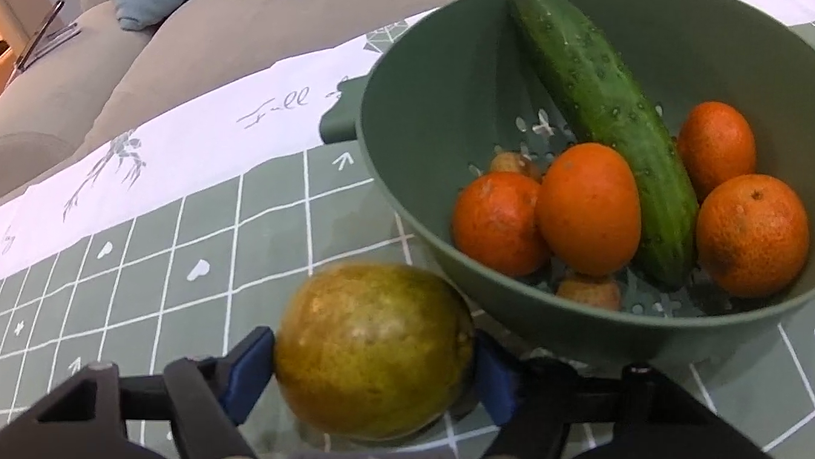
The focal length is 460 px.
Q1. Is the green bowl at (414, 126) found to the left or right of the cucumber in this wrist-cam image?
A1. left

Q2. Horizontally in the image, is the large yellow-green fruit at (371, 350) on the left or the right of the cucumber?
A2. left

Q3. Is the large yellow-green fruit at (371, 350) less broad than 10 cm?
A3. Yes.

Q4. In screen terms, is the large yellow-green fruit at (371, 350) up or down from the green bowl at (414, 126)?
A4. down

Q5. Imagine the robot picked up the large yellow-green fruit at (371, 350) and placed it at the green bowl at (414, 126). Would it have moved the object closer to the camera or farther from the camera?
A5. farther

